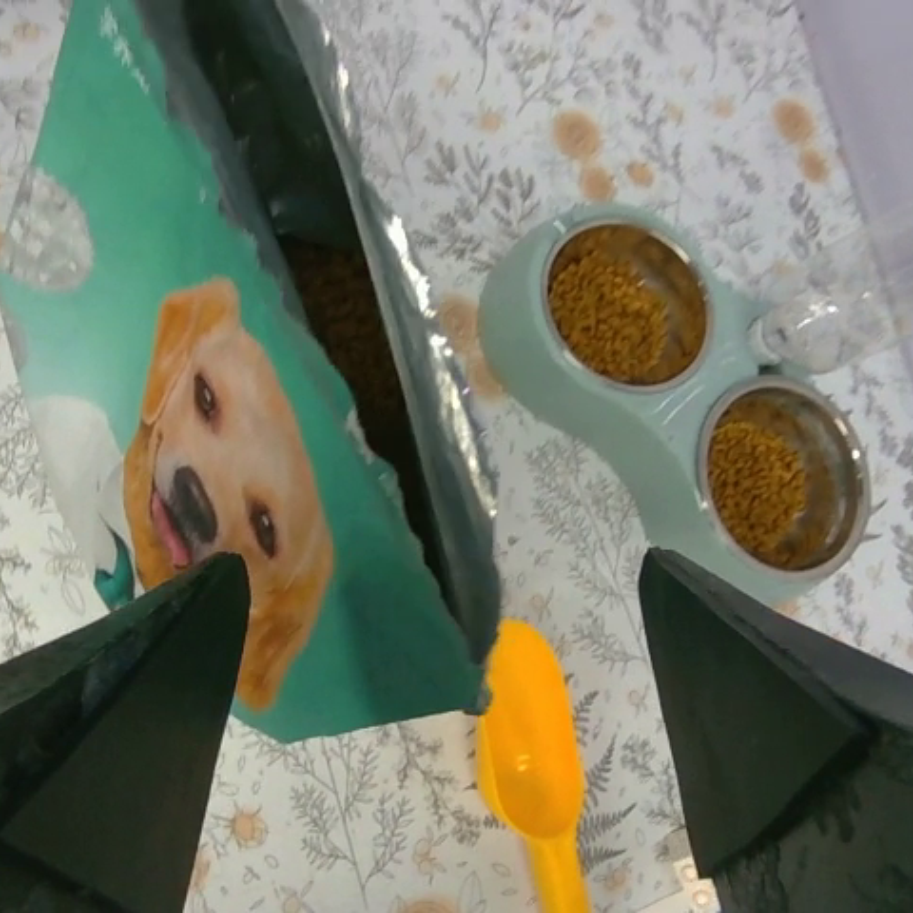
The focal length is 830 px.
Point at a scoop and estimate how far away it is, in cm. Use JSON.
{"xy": [531, 775], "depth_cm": 46.6}
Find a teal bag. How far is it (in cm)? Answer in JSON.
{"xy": [206, 457], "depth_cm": 21.2}
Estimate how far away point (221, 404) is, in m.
0.20
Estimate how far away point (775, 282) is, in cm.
62.6
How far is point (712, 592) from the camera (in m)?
0.12
